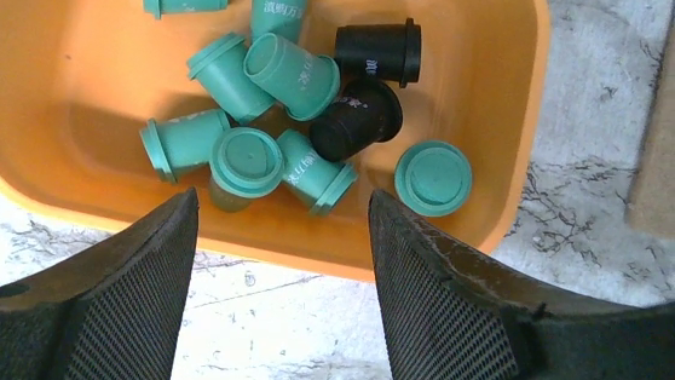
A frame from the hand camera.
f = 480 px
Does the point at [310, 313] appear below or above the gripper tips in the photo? Below.
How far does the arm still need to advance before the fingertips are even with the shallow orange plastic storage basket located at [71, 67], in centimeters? About 12.0 cm.
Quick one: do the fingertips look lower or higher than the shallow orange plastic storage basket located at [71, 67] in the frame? Lower.
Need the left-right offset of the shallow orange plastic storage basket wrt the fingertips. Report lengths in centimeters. Left 11.6 cm.
